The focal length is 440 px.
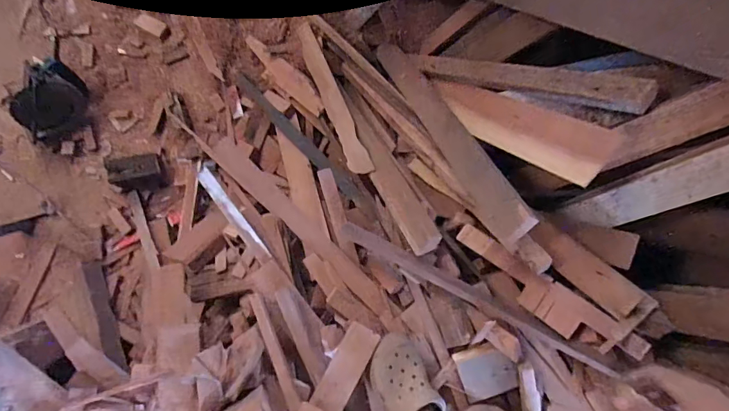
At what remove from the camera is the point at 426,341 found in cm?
97.0

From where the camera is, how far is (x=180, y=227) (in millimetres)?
1427

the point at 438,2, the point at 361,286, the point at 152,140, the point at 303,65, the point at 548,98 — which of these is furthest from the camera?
the point at 152,140

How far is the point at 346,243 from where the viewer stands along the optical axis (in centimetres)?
100.9

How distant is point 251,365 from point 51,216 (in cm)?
113.5

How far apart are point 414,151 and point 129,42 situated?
1171 millimetres

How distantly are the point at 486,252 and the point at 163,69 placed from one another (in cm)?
131.4

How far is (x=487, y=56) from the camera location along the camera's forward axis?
106.6 centimetres

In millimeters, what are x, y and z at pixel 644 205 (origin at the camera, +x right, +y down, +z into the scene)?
(519, -1, 815)

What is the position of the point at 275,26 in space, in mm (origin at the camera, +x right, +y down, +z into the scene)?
(-286, -577, 1413)

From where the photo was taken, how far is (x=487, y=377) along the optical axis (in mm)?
955

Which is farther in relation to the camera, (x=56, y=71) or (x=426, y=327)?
(x=56, y=71)

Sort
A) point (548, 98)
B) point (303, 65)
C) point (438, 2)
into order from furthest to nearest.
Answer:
point (303, 65) > point (438, 2) > point (548, 98)

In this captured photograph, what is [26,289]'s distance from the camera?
149.3 centimetres

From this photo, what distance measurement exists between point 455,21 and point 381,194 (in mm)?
531

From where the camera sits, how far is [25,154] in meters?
1.53

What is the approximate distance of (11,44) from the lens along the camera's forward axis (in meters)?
1.75

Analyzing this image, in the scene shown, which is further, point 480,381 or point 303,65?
point 303,65

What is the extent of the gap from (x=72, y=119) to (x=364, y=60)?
1.02 meters

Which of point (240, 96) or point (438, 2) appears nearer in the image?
point (438, 2)

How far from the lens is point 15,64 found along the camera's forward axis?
69.29 inches

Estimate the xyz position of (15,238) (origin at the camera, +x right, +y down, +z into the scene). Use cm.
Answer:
(-120.4, 11.4, 151.6)

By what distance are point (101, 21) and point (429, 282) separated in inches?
58.26
